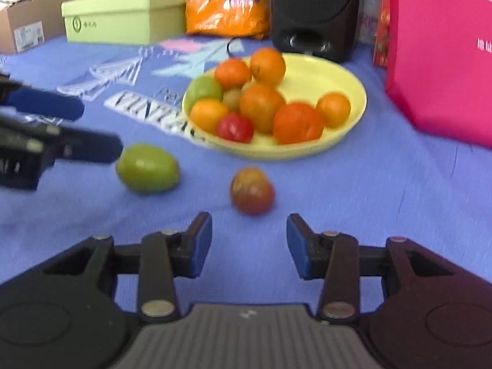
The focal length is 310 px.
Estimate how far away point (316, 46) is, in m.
0.440
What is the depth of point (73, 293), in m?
0.055
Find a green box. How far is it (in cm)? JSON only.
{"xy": [144, 18], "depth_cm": 50.6}
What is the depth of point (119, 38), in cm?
55.0
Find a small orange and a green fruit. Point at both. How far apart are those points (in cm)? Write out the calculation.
Small orange: pixel (298, 123), depth ~ 25.7 cm
Green fruit: pixel (144, 167), depth ~ 21.8 cm
Offset across the image ~ 12.3 cm
Depth offset = 25.7 - 21.8 = 3.9 cm
Distance = sqrt(offset across the image**2 + depth offset**2) = sqrt(12.3**2 + 3.9**2) = 12.9 cm
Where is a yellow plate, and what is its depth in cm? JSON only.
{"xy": [309, 78], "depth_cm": 38.7}
